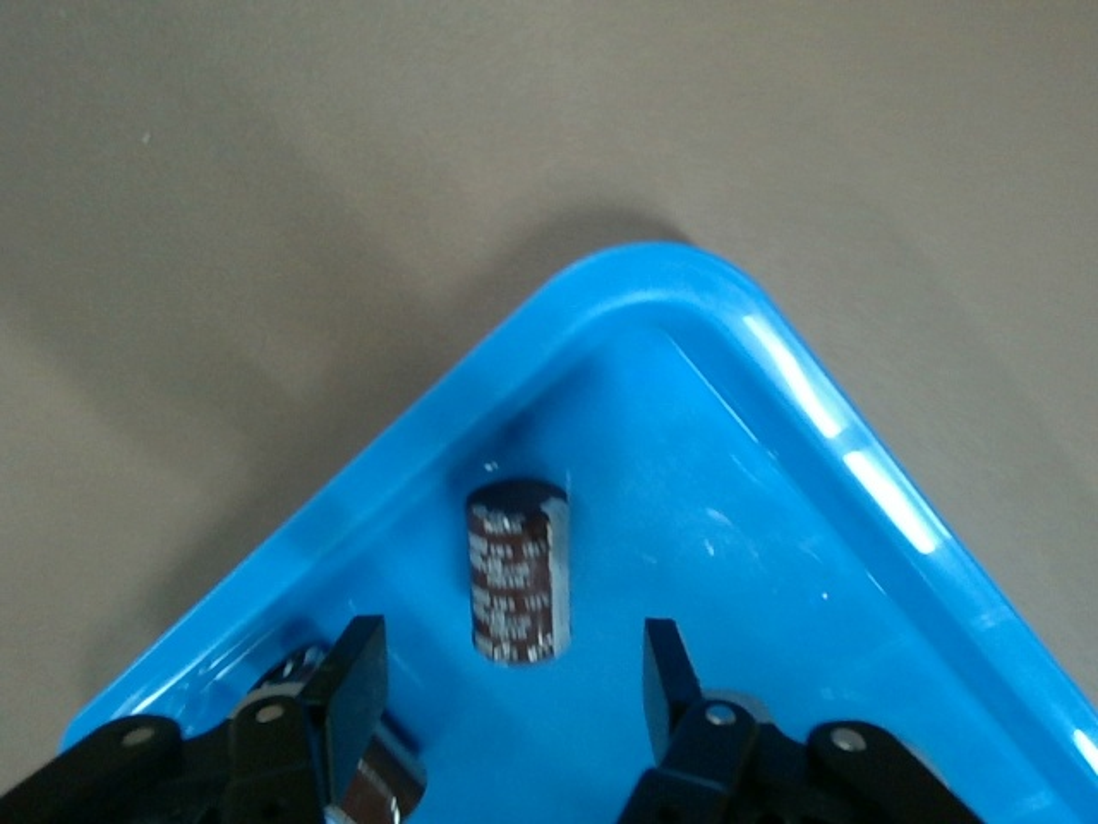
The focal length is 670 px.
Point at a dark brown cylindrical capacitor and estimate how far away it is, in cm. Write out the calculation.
Pixel: (517, 515)
Edges: (516, 481), (522, 663)
Size in pixels = √((522 - 516)² + (663 - 481)²) = 182 px
Actual size ≈ 5.0 cm
Depth = focal length · actual size / size in pixels = 670 · 5.0 / 182 = 18.4 cm
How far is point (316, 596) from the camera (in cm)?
21.2
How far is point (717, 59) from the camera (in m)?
0.169
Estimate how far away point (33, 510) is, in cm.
21.2
